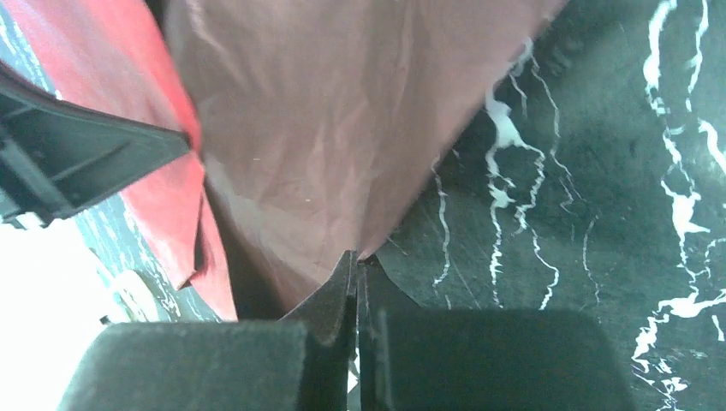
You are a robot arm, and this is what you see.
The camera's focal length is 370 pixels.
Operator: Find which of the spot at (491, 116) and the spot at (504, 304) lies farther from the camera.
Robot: spot at (504, 304)
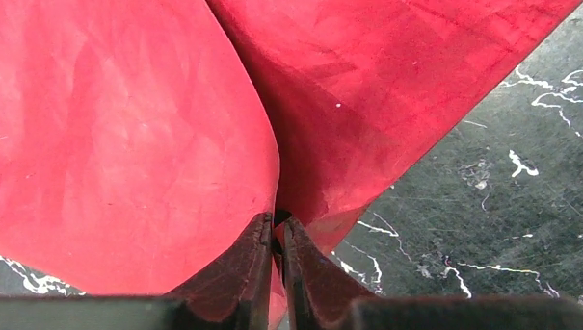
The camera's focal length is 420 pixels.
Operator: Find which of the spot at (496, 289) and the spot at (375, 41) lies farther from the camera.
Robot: spot at (496, 289)
